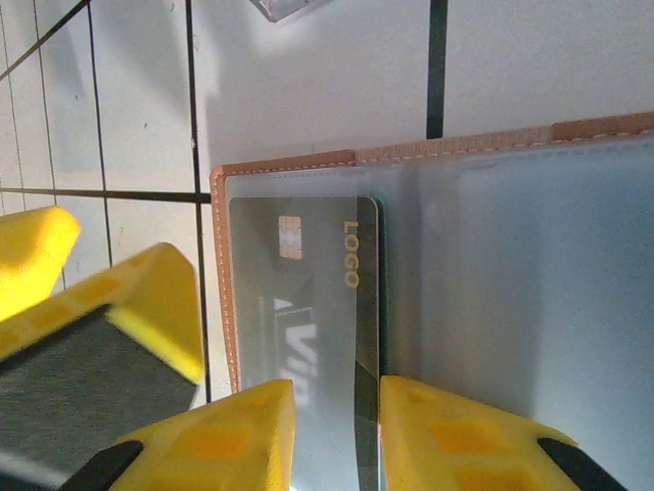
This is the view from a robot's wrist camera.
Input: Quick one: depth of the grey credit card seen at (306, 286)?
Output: 10.8 cm
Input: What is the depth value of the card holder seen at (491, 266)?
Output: 7.6 cm
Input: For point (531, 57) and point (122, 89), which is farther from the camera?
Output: point (122, 89)
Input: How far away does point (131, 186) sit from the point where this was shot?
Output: 19.7 cm
